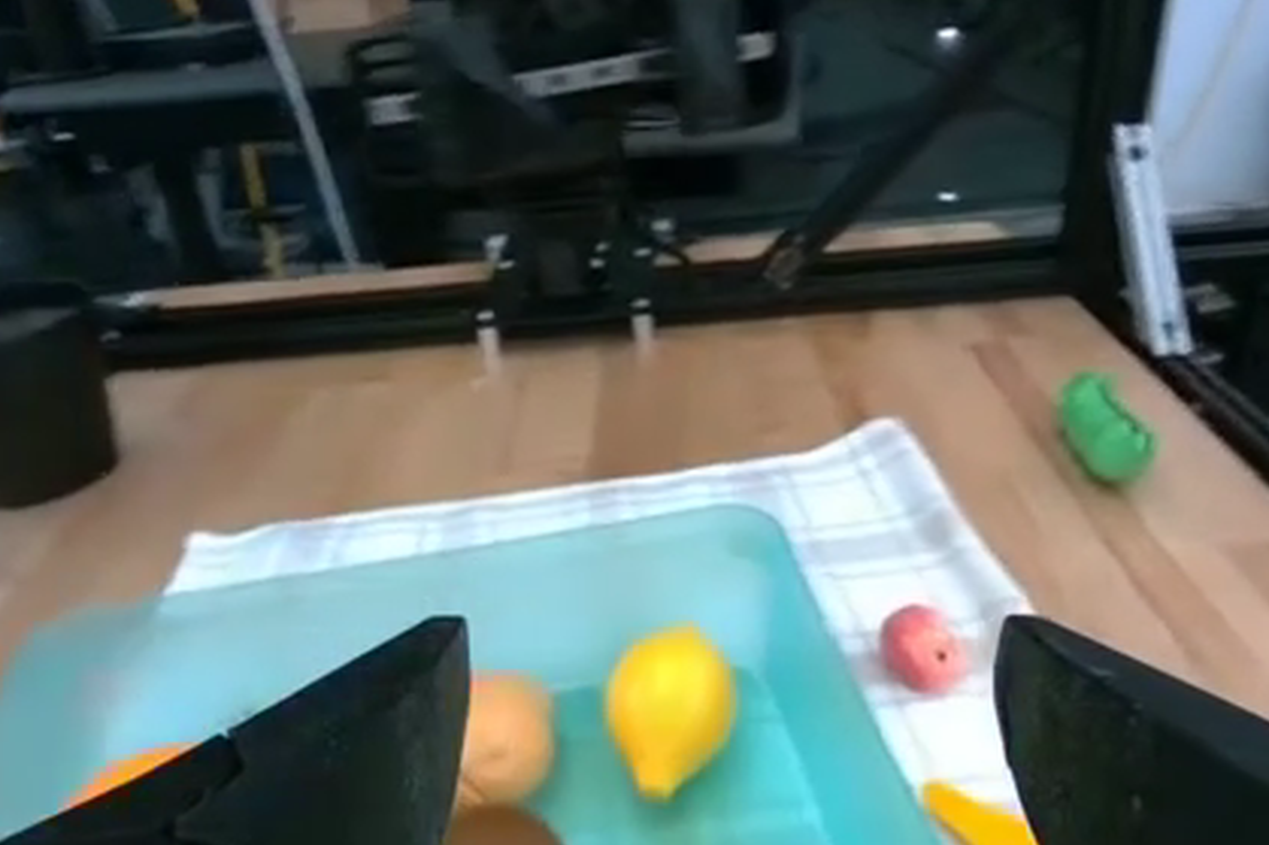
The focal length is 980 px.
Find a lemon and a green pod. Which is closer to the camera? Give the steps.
Lemon: at (670, 695), depth ≈ 32.1 cm
Green pod: at (1106, 437), depth ≈ 46.8 cm
Compare the depths: 32.1 < 46.8
Closer to the camera: lemon
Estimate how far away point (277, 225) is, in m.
2.415
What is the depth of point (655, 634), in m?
0.341
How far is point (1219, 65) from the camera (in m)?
3.061
